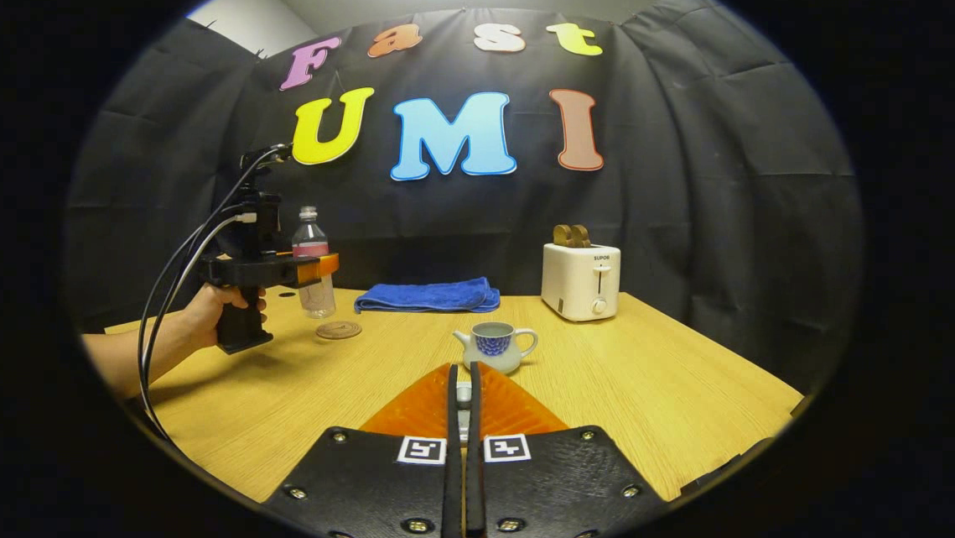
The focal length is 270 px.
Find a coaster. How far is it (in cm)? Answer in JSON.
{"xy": [342, 329], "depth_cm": 45.7}
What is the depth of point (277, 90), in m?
0.730
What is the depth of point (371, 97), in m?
0.713
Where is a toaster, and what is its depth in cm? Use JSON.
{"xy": [580, 270], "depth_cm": 46.6}
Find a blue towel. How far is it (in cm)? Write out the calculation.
Location: (469, 295)
Edges: (360, 295), (499, 294)
Apparent span = √((499 − 360)² + (295 − 294)²) = 139 px
Real span ≈ 34.1 cm
Depth = focal length × real span / apparent span = 270 × 34.1 / 139 = 66.2 cm
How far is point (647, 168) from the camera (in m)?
0.637
